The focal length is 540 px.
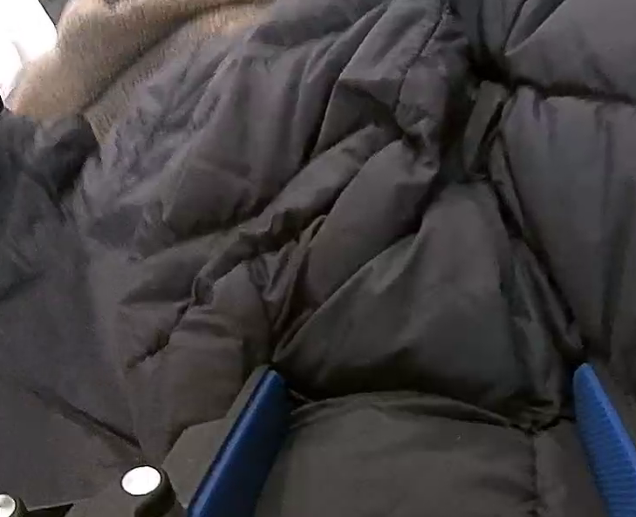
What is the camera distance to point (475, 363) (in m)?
0.10

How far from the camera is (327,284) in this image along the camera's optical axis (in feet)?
0.37

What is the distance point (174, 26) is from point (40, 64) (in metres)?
0.13

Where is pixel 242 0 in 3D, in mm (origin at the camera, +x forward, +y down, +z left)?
(500, -260, 88)

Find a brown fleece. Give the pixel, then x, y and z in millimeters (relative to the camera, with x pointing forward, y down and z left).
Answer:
[149,0], at (402, -213, 154)

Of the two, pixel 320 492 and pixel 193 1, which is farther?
pixel 193 1

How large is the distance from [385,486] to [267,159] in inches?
3.14

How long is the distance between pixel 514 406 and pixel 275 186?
7.5 centimetres

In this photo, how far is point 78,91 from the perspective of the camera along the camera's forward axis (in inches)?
15.94

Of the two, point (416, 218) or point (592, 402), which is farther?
point (416, 218)

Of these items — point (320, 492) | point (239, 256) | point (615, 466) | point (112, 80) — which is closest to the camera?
point (615, 466)

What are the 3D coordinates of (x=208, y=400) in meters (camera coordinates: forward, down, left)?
(0.114, 0.031, 0.025)

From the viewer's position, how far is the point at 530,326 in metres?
0.10

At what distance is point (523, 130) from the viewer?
11.0 centimetres

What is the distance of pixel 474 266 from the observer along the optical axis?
104 mm

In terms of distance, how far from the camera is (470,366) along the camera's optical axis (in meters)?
0.10

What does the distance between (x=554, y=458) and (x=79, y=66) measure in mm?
432

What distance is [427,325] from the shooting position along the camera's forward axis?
10.2 centimetres
